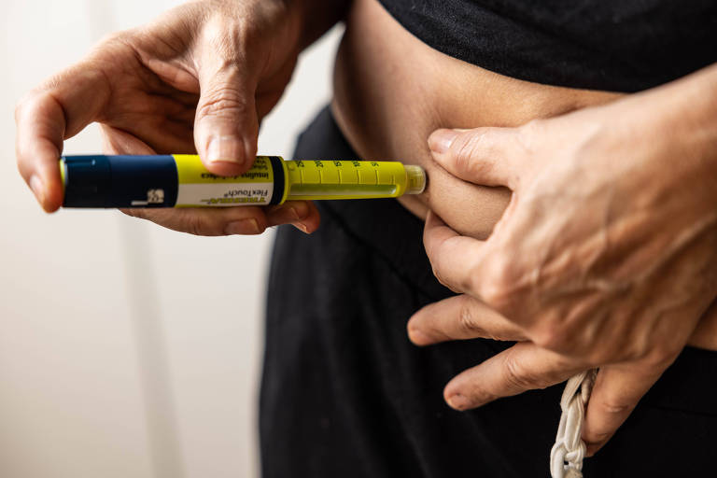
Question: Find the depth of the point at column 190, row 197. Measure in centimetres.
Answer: 32.5 cm

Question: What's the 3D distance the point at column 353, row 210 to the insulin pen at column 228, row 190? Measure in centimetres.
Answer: 11.6 cm

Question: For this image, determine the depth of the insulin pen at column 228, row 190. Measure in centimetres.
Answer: 33.2 cm

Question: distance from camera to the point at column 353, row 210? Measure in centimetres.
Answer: 43.6 cm

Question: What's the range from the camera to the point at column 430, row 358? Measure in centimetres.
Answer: 41.9 cm

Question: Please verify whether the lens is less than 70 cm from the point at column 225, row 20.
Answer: yes

